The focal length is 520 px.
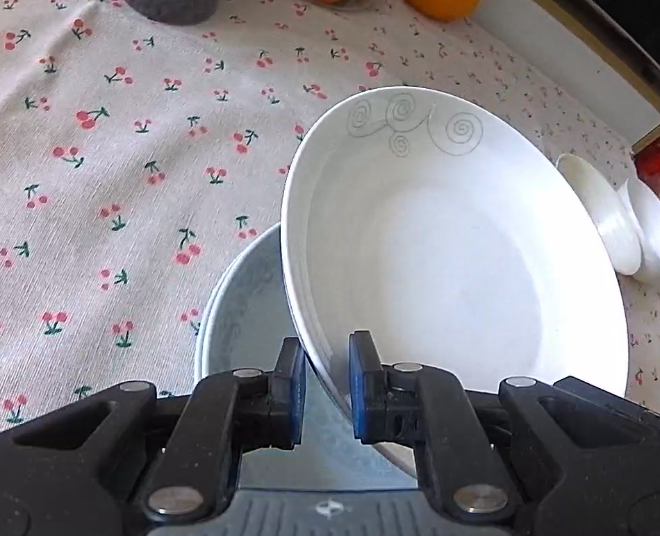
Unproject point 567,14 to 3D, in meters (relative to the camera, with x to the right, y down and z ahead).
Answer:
(0.285, -0.295, 0.513)

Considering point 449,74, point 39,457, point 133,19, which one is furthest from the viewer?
point 449,74

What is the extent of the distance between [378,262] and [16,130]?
0.177 m

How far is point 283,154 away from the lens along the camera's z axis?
0.283 m

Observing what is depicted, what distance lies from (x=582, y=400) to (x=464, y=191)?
14.4 cm

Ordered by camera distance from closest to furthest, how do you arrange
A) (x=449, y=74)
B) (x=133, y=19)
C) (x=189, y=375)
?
(x=189, y=375) < (x=133, y=19) < (x=449, y=74)

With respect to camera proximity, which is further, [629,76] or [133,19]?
[629,76]

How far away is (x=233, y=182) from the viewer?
0.258 metres

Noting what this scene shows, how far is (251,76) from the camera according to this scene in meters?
0.296

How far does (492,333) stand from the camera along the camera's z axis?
0.200 metres

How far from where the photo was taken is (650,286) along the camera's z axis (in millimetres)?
452

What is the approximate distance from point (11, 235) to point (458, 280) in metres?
0.187

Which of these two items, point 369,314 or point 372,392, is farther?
point 369,314

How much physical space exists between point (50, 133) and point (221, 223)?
0.315 ft

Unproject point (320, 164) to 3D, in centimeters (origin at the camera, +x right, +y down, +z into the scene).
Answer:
(-0.3, -3.6, 17.6)

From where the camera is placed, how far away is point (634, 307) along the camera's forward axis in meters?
0.418

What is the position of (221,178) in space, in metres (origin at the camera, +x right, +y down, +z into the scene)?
(-0.055, -0.045, 0.254)

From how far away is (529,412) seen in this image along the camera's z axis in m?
0.086

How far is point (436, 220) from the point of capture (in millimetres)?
211

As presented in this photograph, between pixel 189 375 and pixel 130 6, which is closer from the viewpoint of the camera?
pixel 189 375

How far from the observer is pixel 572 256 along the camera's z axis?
0.217 m

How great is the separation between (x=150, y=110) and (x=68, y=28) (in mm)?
74

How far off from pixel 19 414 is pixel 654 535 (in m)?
0.190
